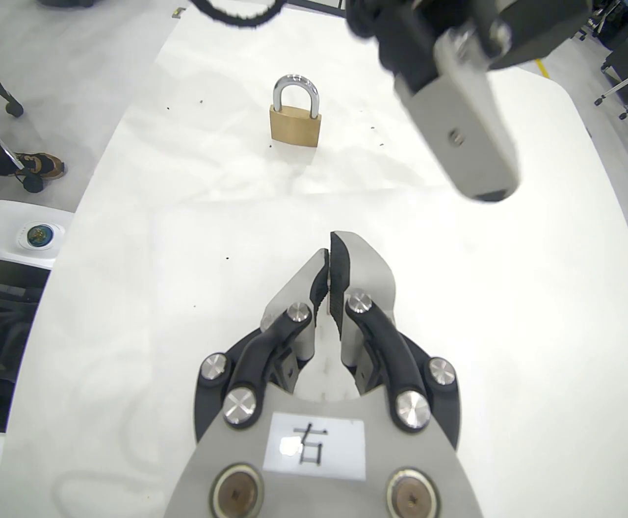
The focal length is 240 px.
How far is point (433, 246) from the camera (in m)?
0.202
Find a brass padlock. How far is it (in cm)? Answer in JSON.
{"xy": [295, 124], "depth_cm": 20.9}
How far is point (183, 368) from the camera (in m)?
0.146
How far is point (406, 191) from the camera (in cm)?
22.1
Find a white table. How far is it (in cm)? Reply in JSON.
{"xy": [147, 255], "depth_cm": 17.0}
